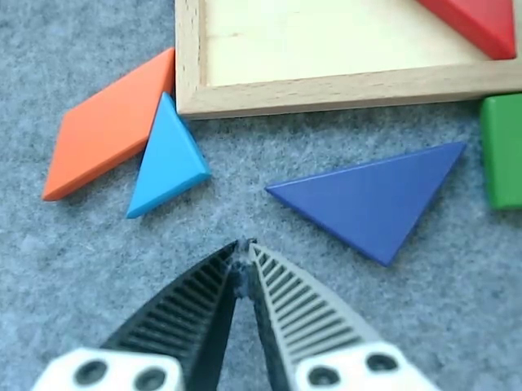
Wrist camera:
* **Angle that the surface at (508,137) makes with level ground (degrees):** 5 degrees
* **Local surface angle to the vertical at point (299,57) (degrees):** 88 degrees
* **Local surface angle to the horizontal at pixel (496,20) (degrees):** 1 degree
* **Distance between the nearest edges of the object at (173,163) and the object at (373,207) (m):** 0.021 m
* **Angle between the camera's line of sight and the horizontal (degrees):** 80 degrees
